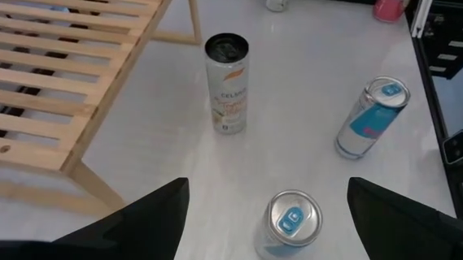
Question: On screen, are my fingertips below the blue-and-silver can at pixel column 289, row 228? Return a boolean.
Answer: false

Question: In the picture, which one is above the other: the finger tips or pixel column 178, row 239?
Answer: the finger tips

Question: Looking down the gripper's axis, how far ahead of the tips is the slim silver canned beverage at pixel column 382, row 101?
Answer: about 0.21 m

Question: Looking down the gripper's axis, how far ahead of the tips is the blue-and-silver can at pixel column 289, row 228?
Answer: about 0.10 m

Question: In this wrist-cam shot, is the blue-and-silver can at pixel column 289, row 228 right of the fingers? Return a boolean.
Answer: true

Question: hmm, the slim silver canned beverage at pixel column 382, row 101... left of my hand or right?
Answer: right

